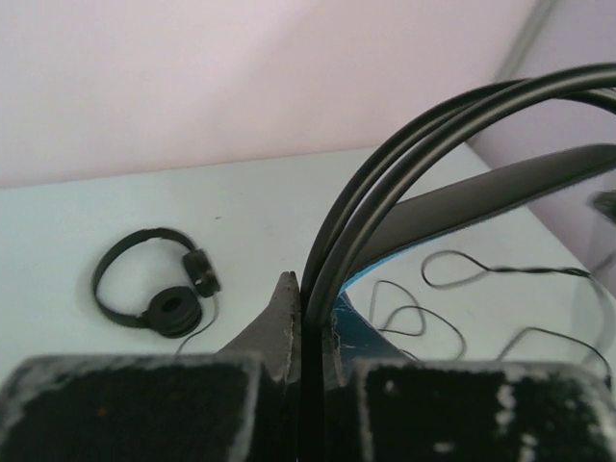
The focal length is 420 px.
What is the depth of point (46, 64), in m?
0.551
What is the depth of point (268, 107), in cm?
75.2
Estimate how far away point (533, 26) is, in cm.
85.7
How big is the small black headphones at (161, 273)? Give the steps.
Physical size ≈ 15.6 cm
Endpoints: (128, 326), (185, 235)
Size in pixels = sqrt((185 - 128)^2 + (326 - 235)^2) = 107 px
